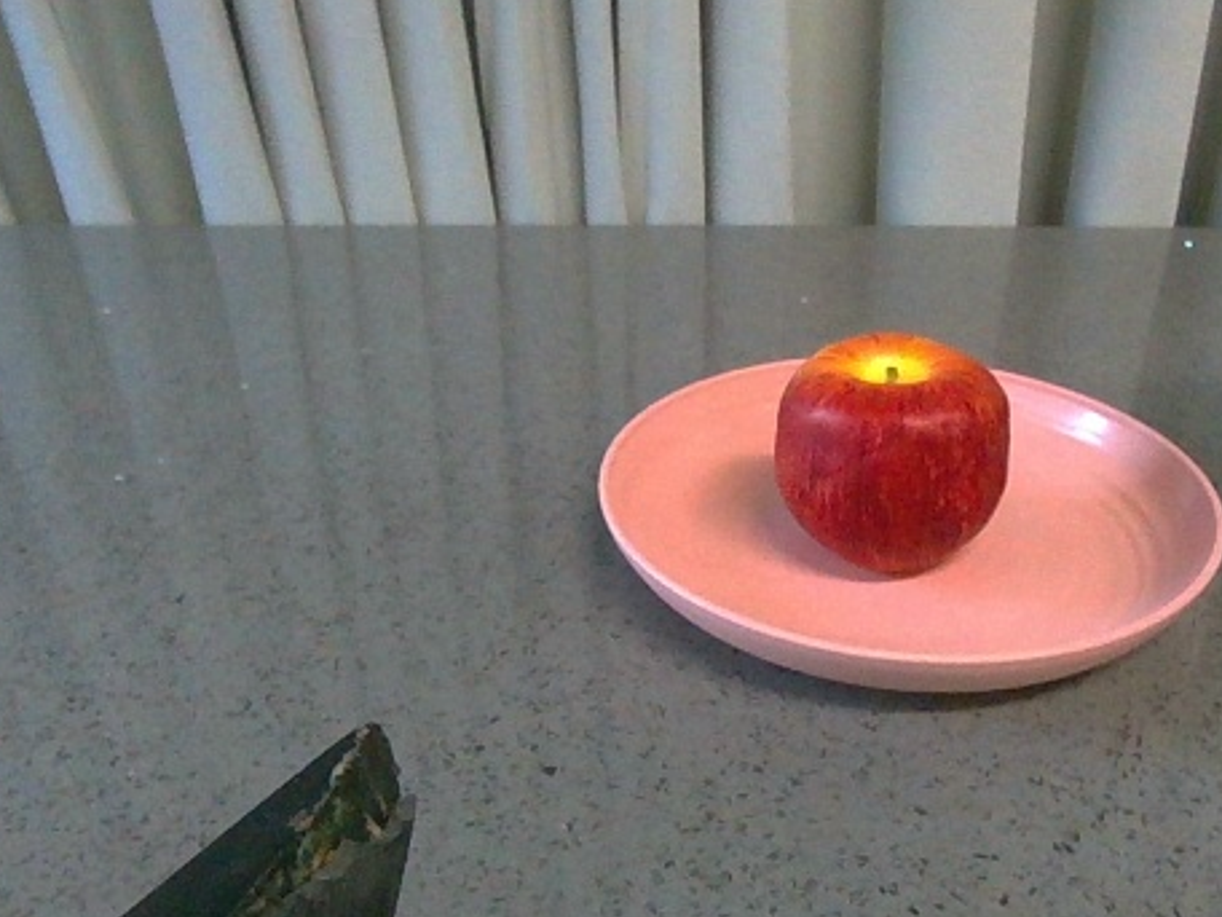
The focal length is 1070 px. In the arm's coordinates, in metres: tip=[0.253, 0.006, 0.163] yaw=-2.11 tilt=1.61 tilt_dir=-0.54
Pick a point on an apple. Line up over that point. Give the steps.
Apple: at (891, 454)
Spot straight below the gripper: below the picture
Offset right in the picture ≈ 0.037 m
Offset up in the picture ≈ 0.193 m
Picture right, in the arm's axes = (cos(yaw), sin(yaw)) = (cos(-2.11), sin(-2.11)) = (-0.513, -0.858)
Picture up, in the arm's axes = (-sin(yaw), cos(yaw)) = (0.858, -0.513)
Move = offset right × picture right + offset up × picture up = 0.037 × (-0.513, -0.858) + 0.193 × (0.858, -0.513) = (0.147, -0.131) m
Goal = tip + move = (0.253, 0.006) + (0.147, -0.131) = (0.400, -0.125) m
Length of the move = √(0.147² + (-0.131)²) = 0.197 m
Lined up before the move (within 0.02 m)? 0.197 ≥ 0.02, so no
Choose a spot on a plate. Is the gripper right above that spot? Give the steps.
Plate: at (1094, 583)
Spot straight below the gripper: below the picture
Offset right in the picture ≈ 0.106 m
Offset up in the picture ≈ 0.202 m
Picture right, in the arm's axes = (cos(yaw), sin(yaw)) = (cos(-2.11), sin(-2.11)) = (-0.513, -0.858)
Picture up, in the arm's axes = (-sin(yaw), cos(yaw)) = (0.858, -0.513)
Move = offset right × picture right + offset up × picture up = 0.106 × (-0.513, -0.858) + 0.202 × (0.858, -0.513) = (0.119, -0.195) m
Goal = tip + move = (0.253, 0.006) + (0.119, -0.195) = (0.372, -0.189) m
Length of the move = √(0.119² + (-0.195)²) = 0.228 m
Lined up (within 0.02 m)? 0.228 ≥ 0.02, so no
